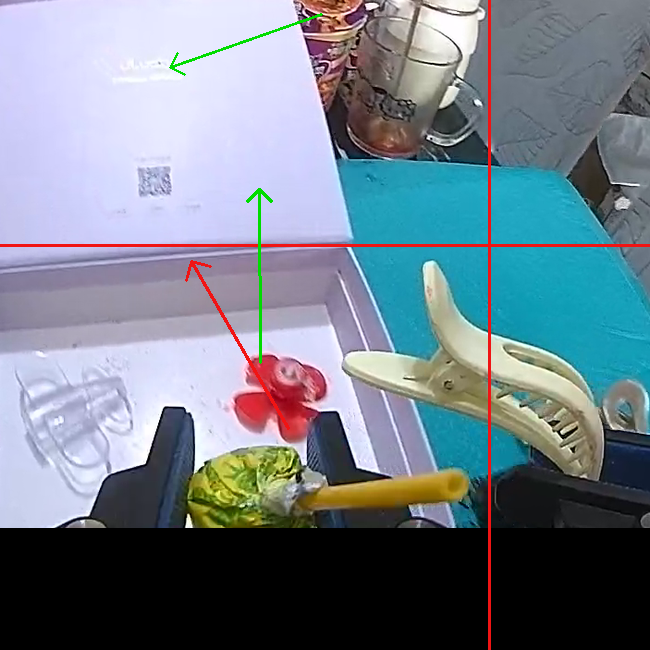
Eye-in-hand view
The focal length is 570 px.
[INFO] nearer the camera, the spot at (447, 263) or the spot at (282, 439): The spot at (282, 439).
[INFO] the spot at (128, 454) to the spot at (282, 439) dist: 3.3 inches.
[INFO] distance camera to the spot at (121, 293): 12.2 inches.
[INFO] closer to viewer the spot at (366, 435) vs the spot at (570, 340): The spot at (366, 435).
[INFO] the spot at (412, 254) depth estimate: 16.2 inches.
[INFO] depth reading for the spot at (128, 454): 10.8 inches.
